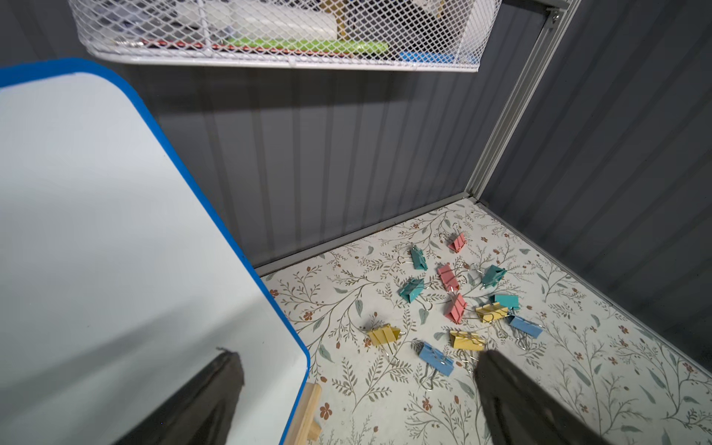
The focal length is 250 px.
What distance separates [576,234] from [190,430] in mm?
817

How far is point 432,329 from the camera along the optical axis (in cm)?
43.4

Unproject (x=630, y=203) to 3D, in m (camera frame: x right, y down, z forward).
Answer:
(0.586, -0.037, 0.530)

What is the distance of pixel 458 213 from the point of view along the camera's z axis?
68.6cm

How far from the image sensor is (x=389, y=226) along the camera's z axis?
0.632 metres

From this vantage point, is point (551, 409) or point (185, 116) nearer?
point (551, 409)

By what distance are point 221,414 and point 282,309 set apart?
0.359 m

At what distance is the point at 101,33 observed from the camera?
0.487 ft

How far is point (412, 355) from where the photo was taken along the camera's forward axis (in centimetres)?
39.9

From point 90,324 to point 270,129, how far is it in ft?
0.961

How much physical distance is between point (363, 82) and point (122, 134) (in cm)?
33.5

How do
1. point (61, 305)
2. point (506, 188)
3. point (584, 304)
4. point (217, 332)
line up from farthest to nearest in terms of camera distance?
point (506, 188) → point (584, 304) → point (217, 332) → point (61, 305)

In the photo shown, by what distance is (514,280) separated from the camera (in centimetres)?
54.0

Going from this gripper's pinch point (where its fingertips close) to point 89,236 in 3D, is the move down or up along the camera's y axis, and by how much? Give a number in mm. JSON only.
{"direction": "up", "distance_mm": 44}

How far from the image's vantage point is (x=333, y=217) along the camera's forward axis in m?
0.546

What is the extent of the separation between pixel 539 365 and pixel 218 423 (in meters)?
0.509

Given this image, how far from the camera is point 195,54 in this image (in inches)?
6.59

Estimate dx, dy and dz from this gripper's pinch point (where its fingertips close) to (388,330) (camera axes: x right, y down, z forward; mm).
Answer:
(49, 101, 276)

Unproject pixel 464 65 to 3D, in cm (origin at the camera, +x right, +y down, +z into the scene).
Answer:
(13.7, -18.5, 31.4)

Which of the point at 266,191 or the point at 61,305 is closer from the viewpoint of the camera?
the point at 61,305

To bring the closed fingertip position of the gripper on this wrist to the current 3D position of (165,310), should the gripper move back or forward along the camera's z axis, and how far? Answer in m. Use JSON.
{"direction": "forward", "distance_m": 0.056}

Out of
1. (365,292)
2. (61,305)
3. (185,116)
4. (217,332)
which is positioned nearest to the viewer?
(61,305)

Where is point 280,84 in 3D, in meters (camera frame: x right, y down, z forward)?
(-0.099, -0.170, 0.329)

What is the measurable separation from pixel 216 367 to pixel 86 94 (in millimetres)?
139

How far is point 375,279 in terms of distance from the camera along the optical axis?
49.3cm

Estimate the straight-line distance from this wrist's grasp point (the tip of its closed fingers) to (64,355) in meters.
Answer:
0.132
